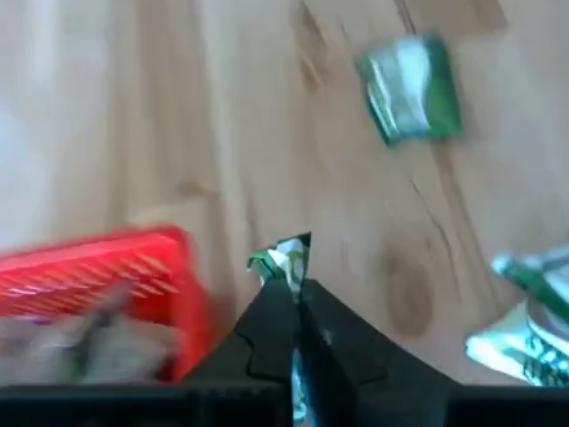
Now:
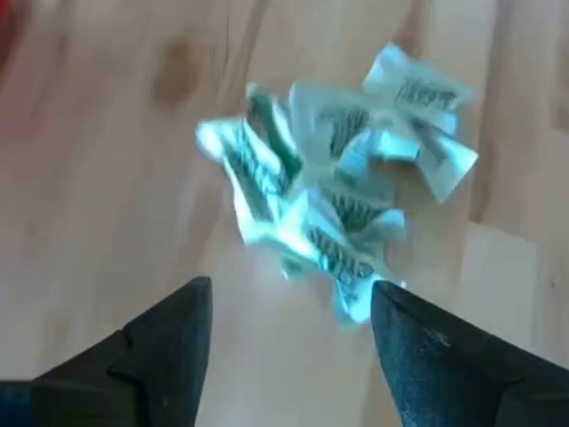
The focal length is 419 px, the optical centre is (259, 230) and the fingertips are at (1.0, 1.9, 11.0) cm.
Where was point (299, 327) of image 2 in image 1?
out of view
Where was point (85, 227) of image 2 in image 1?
out of view
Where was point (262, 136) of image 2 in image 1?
[568, 329]
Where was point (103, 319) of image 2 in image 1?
out of view
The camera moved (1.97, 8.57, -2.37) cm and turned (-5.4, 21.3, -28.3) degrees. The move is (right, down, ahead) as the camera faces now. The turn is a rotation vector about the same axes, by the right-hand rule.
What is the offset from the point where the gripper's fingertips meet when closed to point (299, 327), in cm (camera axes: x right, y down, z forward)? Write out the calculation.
Match in image 1: out of view, so can't triangulate
Depth by eye: about 17.8 cm
Right of the camera = (x - centre x) * depth / focal length = (299 - 259) * 17.8 / 419 = 1.7 cm
Down from the camera = (y - centre y) * depth / focal length = (327 - 230) * 17.8 / 419 = 4.1 cm
From the fingertips = (right, down, depth) - fingertips = (1.7, 4.1, 17.8) - (1.0, 1.9, 11.0) = (0.7, 2.2, 6.8) cm
Would the fingertips close on that exact spot? no
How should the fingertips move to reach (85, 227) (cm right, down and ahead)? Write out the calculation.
Match in image 1: out of view, so can't triangulate
Depth by eye: about 16.5 cm
Right of the camera = (x - centre x) * depth / focal length = (85 - 259) * 16.5 / 419 = -6.9 cm
Down from the camera = (y - centre y) * depth / focal length = (227 - 230) * 16.5 / 419 = -0.1 cm
From the fingertips = (right, down, depth) - fingertips = (-6.9, -0.1, 16.5) - (1.0, 1.9, 11.0) = (-7.9, -2.0, 5.5) cm
Would the fingertips close on that exact spot? no
